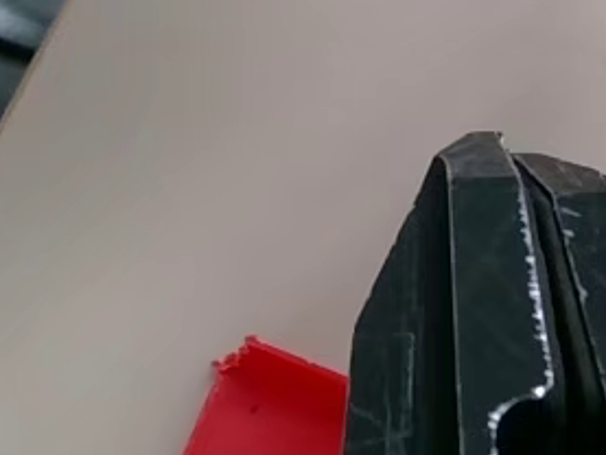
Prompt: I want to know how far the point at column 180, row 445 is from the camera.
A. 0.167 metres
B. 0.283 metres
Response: B

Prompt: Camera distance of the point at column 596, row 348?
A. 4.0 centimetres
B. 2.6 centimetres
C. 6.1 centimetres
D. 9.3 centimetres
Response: C

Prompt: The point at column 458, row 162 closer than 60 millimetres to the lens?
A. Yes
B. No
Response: B

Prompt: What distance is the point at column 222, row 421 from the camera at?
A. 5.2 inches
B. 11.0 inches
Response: B

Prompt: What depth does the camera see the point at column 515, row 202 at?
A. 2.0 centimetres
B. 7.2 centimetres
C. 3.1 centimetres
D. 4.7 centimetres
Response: B

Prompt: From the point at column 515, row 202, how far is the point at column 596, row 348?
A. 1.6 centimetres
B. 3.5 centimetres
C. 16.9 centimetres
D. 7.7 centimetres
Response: A

